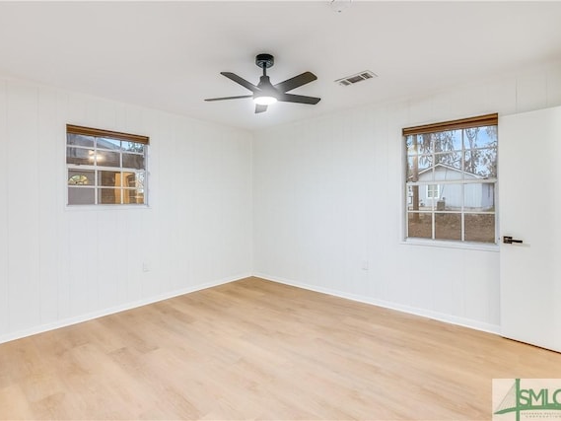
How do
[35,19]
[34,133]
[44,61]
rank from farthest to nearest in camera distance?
[34,133] → [44,61] → [35,19]

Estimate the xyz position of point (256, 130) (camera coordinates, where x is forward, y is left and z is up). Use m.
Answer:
(5.37, 0.41, 1.39)

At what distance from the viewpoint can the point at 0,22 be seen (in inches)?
82.3

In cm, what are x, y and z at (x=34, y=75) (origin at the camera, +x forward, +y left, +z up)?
(294, 236, 129)

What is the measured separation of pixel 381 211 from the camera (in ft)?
12.9

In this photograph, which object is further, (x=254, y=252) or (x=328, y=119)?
(x=254, y=252)

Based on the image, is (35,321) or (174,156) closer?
(35,321)

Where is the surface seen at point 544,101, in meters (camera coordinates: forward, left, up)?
(2.88, -2.44, 1.01)

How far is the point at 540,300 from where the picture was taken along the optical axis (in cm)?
277

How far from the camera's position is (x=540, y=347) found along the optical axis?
2.77 meters

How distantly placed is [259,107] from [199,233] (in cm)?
235

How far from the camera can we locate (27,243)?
10.2 feet

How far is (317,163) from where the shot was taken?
181 inches

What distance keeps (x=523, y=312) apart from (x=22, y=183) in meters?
4.96

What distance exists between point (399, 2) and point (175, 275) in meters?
4.01

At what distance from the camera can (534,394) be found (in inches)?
84.5

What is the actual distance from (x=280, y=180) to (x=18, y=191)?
3.32 m

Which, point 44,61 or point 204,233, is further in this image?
point 204,233

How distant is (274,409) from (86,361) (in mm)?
1692

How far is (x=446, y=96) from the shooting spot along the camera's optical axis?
135 inches

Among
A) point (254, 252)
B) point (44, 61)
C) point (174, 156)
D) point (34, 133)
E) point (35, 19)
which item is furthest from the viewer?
point (254, 252)

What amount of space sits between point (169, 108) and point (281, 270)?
295 cm

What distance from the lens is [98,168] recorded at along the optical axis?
12.0ft
